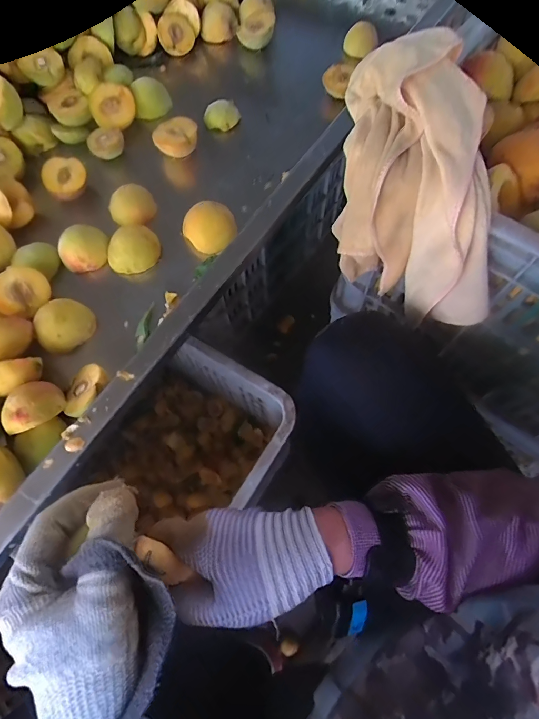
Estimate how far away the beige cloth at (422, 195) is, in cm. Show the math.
Edge pixels: (427, 28), (416, 320)
Real span ≈ 28.2 cm
Span in the image = √((427 − 416)² + (320 − 28)²) = 292 px
Focal length ≈ 380 px
Distance = focal length × real span / span in the image = 380 × 28.2 / 292 = 36.7 cm
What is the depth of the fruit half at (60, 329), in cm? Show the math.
Edge pixels: (33, 325), (96, 325)
Real span ≈ 7.3 cm
Span in the image = 96 − 33 = 63 px
Distance = focal length × real span / span in the image = 380 × 7.3 / 63 = 44.0 cm
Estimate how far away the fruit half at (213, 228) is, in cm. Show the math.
Edge pixels: (227, 207), (190, 245)
Real span ≈ 6.7 cm
Span in the image = √((227 − 190)² + (245 − 207)²) = 53 px
Distance = focal length × real span / span in the image = 380 × 6.7 / 53 = 48.0 cm
